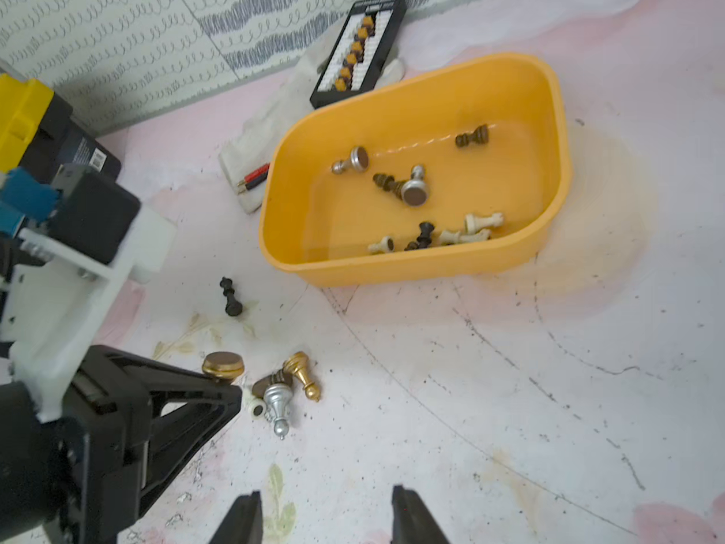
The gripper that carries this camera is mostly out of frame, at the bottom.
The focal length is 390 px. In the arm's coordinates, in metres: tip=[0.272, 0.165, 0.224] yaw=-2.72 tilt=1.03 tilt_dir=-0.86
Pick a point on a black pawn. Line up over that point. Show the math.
Black pawn: at (235, 308)
Going straight down, the gripper lands at: (456, 518)
Error right in the image ~ -0.193 m
Error up in the image ~ 0.180 m
Image right, in the arm's axes = (cos(yaw), sin(yaw)) = (cos(-2.72), sin(-2.72)) = (-0.912, -0.409)
Image up, in the arm's axes = (-sin(yaw), cos(yaw)) = (0.409, -0.912)
Move = error right * image right + error up * image up = -0.193 * (-0.912, -0.409) + 0.180 * (0.409, -0.912) = (0.250, -0.085) m
Goal = tip + move = (0.272, 0.165) + (0.250, -0.085) = (0.522, 0.080) m
Distance to move = sqrt(0.250**2 + (-0.085)**2) = 0.264 m
Lined up to begin with (within 0.02 m)? 0.264 >= 0.02, so no
